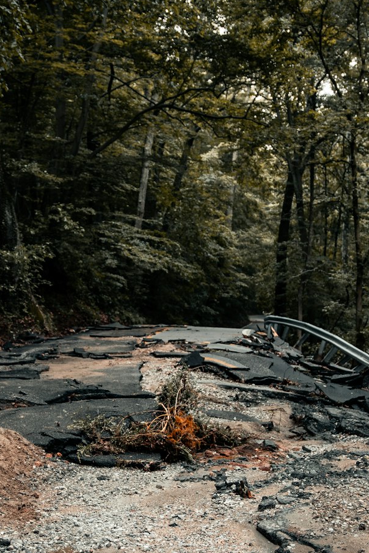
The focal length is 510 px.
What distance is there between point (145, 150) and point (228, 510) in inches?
723

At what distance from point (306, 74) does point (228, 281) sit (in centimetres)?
1027

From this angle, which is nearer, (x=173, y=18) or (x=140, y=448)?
(x=140, y=448)

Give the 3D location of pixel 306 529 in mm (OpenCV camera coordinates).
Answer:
(737, 1522, 3050)

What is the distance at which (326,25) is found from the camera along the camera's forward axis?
15.0 metres

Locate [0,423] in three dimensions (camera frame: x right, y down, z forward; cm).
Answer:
(-174, 140, 485)

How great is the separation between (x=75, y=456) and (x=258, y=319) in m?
14.0

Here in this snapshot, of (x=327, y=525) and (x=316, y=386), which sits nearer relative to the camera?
(x=327, y=525)

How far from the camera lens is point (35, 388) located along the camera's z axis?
6222 mm

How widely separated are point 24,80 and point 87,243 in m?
5.56

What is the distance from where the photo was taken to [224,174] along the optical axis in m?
21.7

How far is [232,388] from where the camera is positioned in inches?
266

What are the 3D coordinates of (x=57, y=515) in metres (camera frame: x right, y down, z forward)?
(-0.84, 1.59, 3.39)

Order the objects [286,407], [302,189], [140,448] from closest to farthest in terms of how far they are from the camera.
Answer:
[140,448]
[286,407]
[302,189]

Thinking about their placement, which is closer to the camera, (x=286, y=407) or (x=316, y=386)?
(x=286, y=407)

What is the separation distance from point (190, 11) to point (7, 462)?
13.6m

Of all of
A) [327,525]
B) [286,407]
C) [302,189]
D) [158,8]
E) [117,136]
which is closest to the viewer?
[327,525]

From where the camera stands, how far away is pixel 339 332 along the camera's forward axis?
2255 cm

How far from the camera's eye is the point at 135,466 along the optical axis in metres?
4.32

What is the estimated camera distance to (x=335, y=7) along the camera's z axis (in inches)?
618

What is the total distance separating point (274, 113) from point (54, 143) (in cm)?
732

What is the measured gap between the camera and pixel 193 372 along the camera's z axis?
25.3ft

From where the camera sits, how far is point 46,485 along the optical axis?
3866 mm
